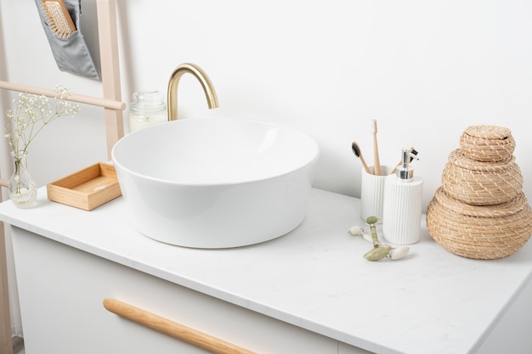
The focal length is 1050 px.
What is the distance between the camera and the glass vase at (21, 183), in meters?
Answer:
2.18
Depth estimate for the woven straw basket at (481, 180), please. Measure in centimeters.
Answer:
190
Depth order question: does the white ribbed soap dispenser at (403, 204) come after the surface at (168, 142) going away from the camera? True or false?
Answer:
False.
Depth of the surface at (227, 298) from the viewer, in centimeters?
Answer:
186
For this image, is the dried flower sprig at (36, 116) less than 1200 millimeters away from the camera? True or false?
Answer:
False.
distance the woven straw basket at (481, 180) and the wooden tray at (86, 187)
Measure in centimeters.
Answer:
89
